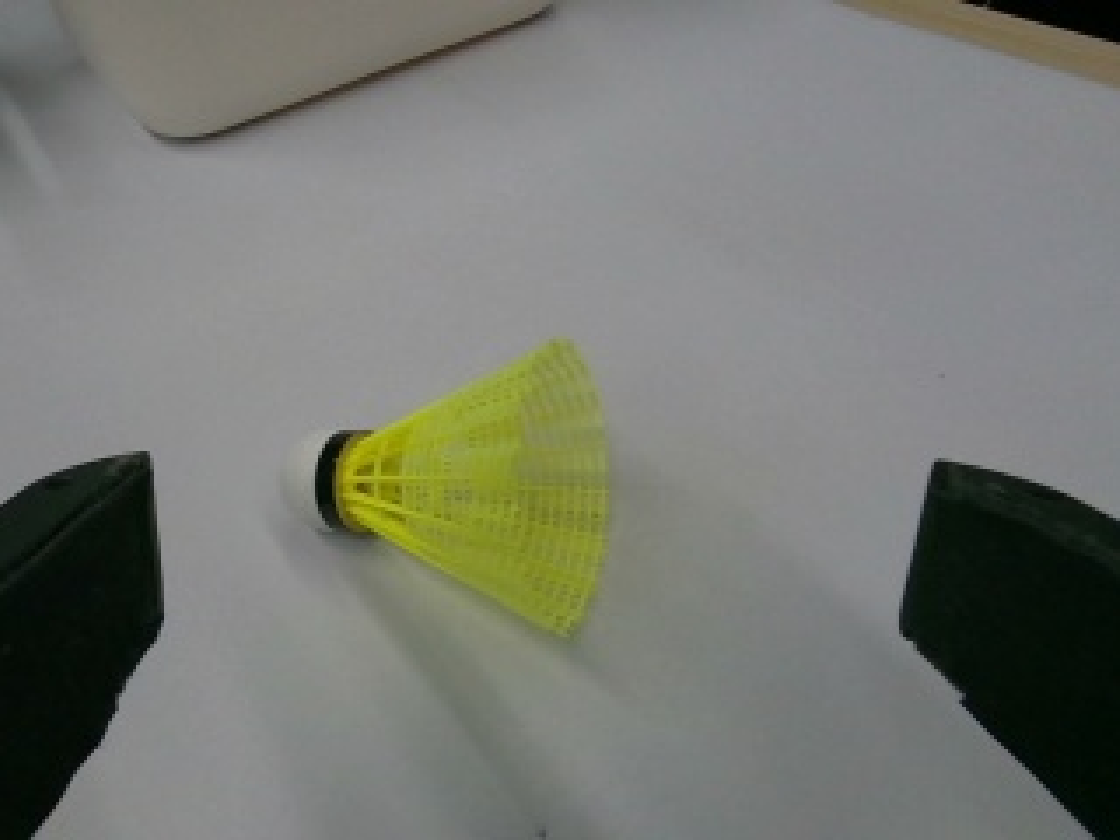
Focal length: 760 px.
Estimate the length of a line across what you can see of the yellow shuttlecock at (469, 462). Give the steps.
True size: about 5.0 cm
Edges: (425, 562), (515, 361)
Apparent size = sqrt((515 - 425)^2 + (562 - 361)^2) = 220 px
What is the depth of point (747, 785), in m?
0.155
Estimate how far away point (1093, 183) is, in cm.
27.7
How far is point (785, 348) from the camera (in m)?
0.235
